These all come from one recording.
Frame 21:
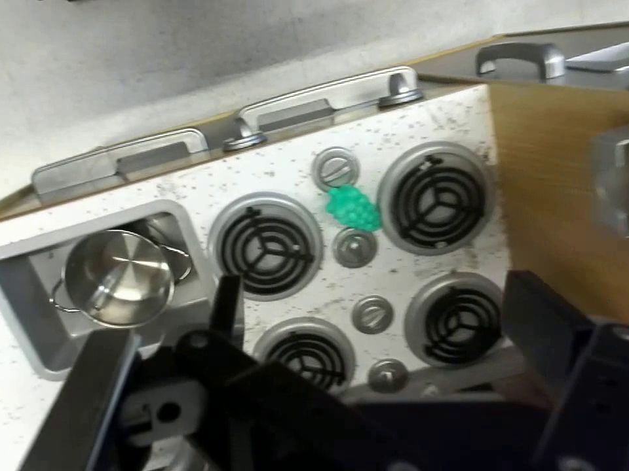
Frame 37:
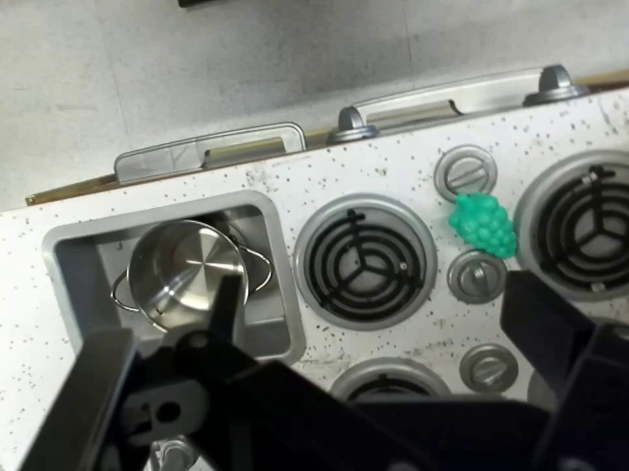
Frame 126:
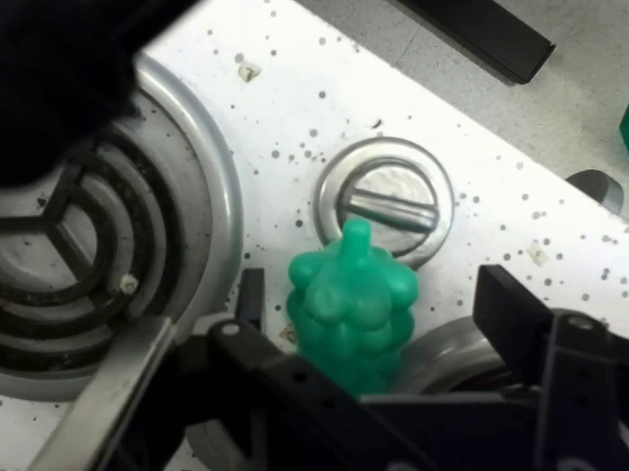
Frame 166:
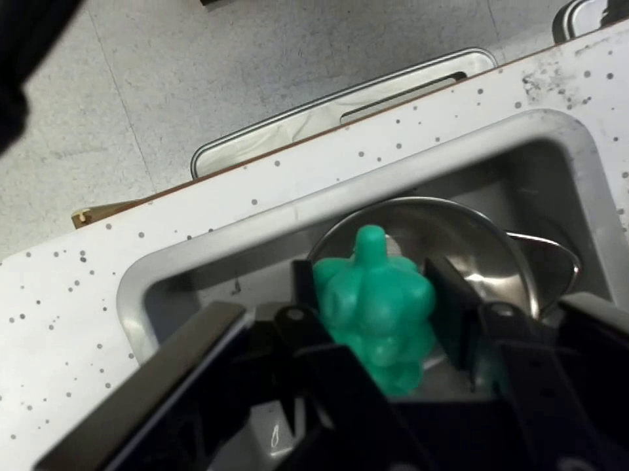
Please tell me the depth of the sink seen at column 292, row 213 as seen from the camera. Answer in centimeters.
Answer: About 23.1 centimetres.
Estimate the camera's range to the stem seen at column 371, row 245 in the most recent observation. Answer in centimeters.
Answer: About 15.9 centimetres.
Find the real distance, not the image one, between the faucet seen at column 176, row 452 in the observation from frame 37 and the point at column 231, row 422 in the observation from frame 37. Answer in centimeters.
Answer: About 36.8 centimetres.
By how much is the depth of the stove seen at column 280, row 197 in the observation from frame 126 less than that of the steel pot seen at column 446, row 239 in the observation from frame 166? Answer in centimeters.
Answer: 7.0 centimetres.
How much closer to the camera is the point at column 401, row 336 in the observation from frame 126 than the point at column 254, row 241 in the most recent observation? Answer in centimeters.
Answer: 7.6 centimetres.
